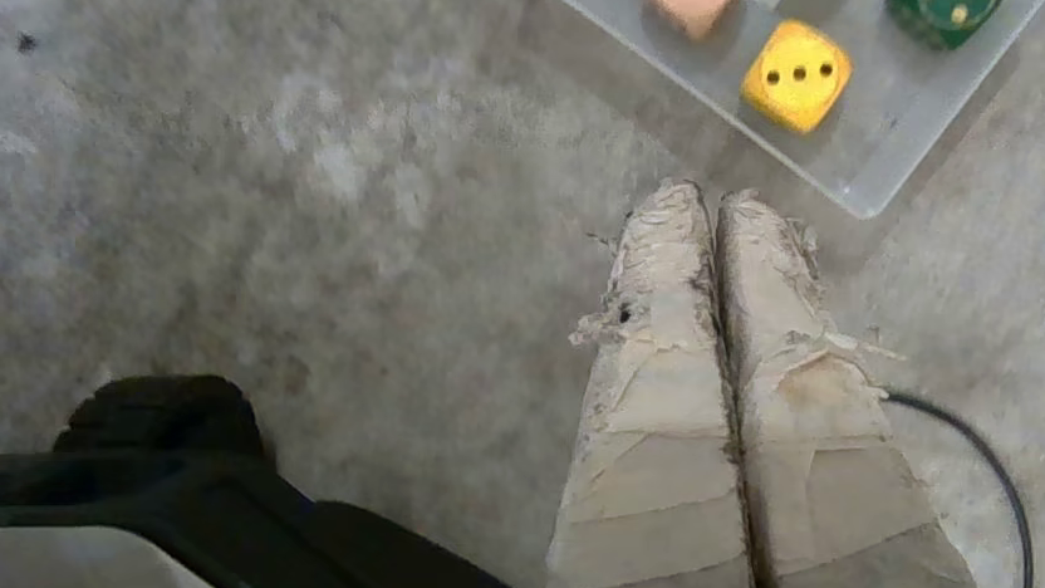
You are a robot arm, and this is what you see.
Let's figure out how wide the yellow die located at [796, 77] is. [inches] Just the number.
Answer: 2.0
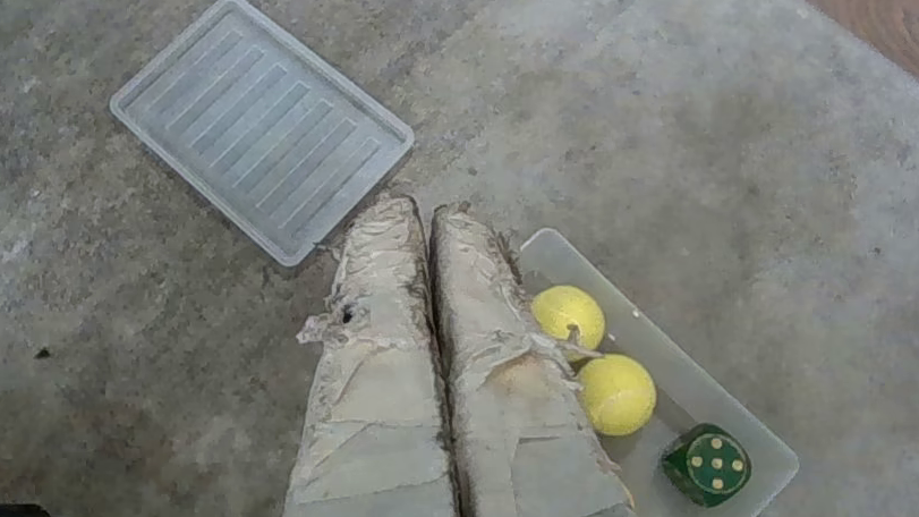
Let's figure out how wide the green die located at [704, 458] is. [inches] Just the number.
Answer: 2.3
